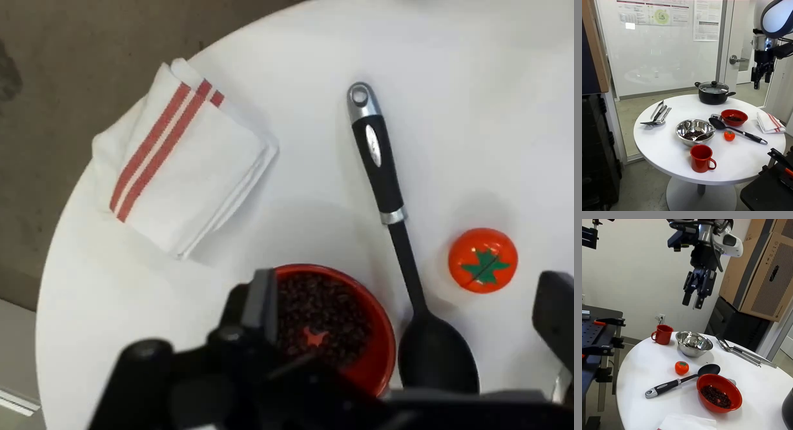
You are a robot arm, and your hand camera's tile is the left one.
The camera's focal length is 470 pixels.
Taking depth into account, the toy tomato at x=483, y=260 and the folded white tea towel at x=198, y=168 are 270mm apart.
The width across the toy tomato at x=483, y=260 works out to 58mm.
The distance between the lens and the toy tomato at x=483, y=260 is 411mm.
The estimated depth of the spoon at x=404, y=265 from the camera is 442mm.
